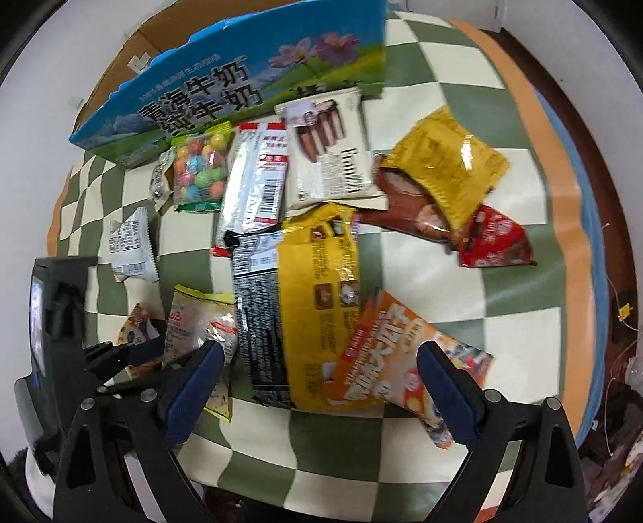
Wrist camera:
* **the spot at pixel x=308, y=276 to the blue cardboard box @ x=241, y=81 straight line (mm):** 170
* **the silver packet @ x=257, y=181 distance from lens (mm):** 188
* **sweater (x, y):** No sweater in view.
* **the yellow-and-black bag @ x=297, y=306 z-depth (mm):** 176
